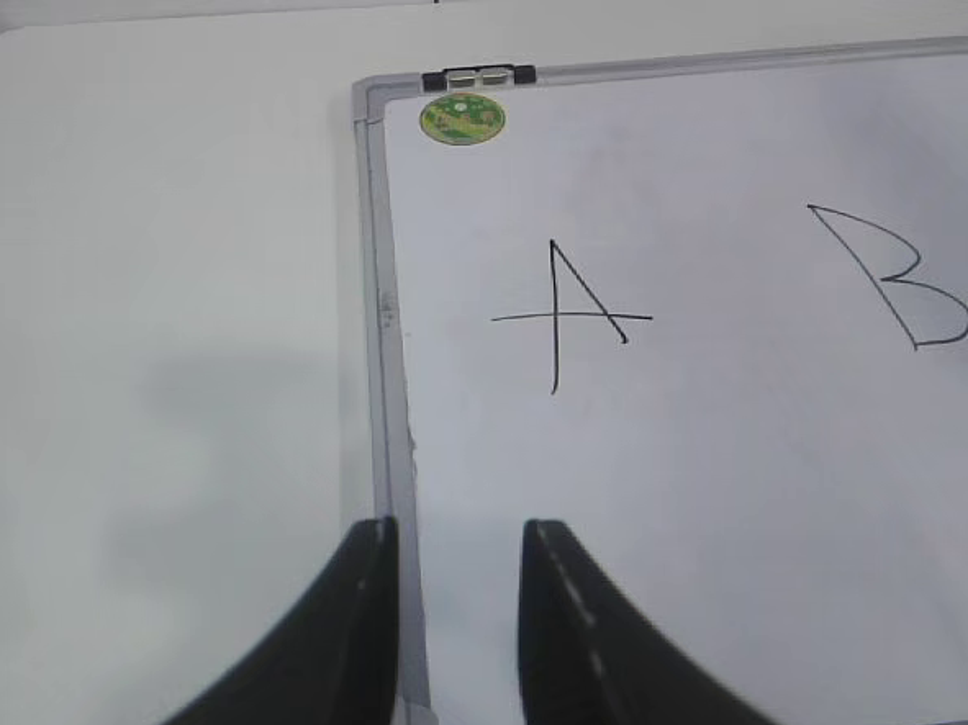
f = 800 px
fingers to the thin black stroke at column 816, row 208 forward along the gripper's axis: 0.373 m
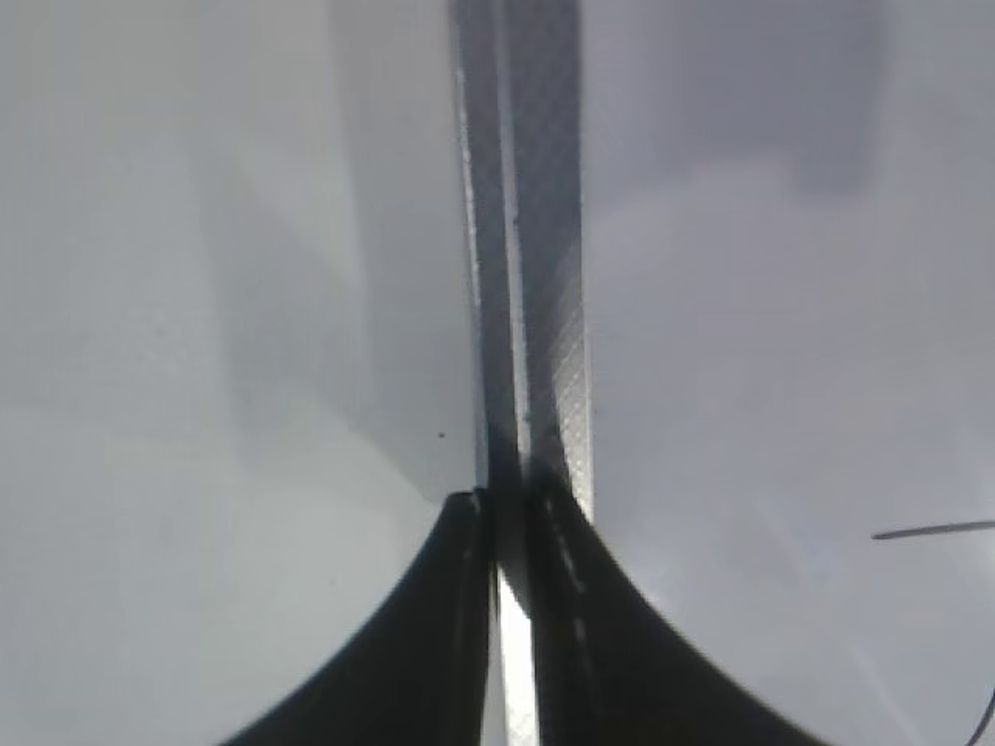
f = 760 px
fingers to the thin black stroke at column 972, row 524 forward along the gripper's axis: 0.031 m
